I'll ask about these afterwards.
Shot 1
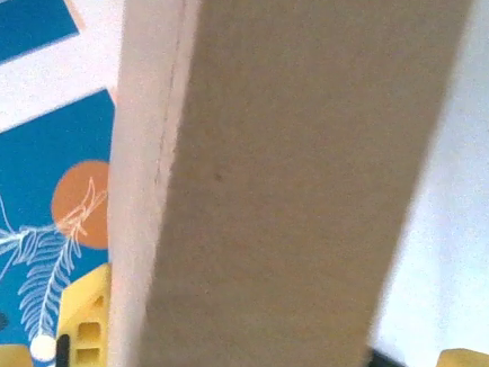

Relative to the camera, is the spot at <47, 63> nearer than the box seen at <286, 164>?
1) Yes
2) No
2)
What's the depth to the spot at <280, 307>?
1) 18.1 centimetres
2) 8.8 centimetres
2)
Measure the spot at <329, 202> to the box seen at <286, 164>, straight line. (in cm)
1.1 centimetres
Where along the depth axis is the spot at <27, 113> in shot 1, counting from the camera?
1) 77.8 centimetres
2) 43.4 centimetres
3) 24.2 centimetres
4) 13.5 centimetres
1)
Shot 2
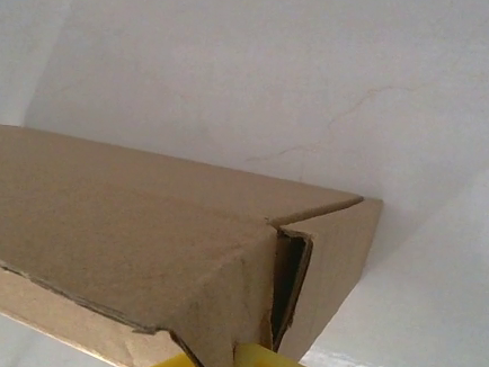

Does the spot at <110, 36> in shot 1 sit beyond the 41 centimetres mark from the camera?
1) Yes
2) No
1)
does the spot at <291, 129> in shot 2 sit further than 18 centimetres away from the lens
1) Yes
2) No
1)
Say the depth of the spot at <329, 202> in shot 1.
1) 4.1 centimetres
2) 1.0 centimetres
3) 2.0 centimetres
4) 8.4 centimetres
4)
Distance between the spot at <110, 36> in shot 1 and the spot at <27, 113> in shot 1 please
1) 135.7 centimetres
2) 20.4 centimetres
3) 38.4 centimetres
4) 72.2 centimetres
2)
